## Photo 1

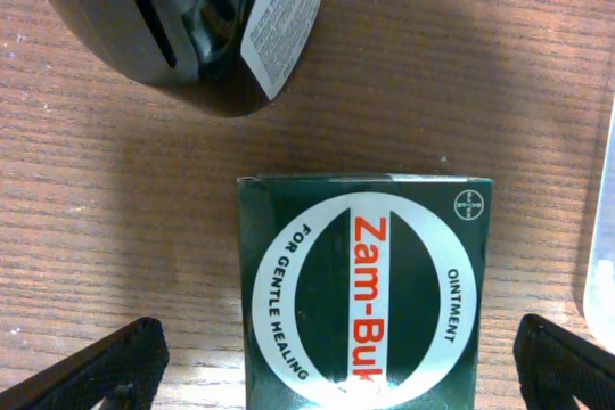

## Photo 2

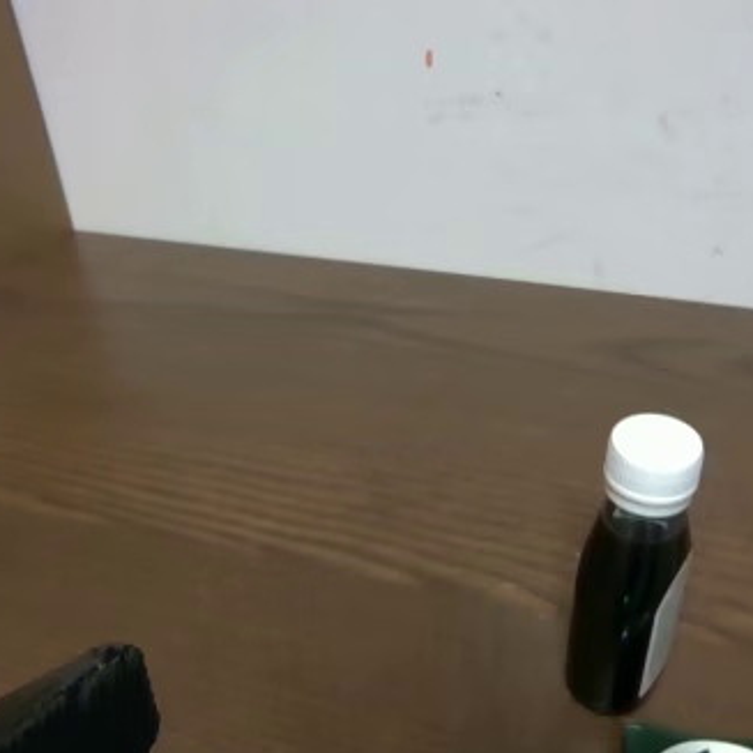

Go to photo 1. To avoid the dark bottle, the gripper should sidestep right.
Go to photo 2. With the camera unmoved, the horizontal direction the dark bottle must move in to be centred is left.
